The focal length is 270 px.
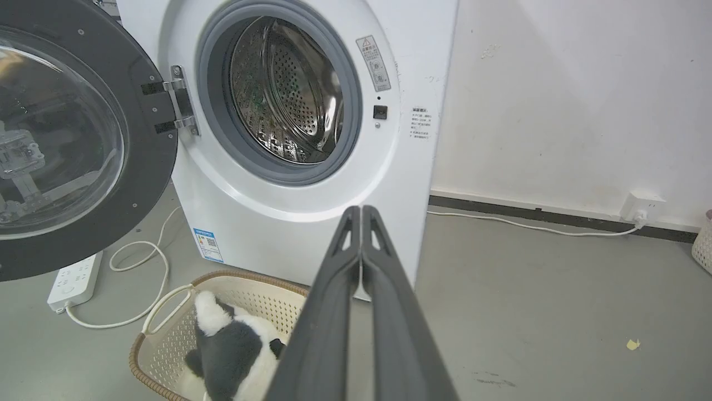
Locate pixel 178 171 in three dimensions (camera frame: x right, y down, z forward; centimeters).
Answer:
(-41.5, -6.2, 63.4)

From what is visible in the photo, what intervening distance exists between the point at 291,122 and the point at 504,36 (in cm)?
67.8

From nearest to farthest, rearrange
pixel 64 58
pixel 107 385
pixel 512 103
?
pixel 64 58 → pixel 107 385 → pixel 512 103

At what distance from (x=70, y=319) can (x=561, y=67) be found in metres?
1.458

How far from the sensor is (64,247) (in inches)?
17.68

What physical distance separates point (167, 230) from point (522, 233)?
1.241 m

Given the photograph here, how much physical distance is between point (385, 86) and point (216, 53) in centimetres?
32.6

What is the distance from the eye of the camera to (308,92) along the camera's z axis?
84.2 cm

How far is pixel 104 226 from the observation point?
1.606 feet

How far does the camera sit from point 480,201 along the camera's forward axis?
101.3cm

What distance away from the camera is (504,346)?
59.6 cm

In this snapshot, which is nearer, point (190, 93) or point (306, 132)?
point (190, 93)

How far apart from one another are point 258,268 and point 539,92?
944 mm

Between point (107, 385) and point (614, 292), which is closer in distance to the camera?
point (107, 385)

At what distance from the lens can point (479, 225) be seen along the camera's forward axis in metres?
0.982

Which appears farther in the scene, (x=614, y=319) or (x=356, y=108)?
(x=614, y=319)

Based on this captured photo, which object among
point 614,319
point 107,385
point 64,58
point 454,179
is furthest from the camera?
point 454,179

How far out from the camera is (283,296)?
0.562 metres

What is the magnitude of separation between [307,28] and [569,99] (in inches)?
31.08

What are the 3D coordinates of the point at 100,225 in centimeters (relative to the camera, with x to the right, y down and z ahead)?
(-46.5, 5.0, 48.4)

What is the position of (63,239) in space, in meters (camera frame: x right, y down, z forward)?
(-0.500, 0.072, 0.445)

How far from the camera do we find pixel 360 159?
0.499 meters

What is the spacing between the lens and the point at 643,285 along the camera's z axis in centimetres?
71.8
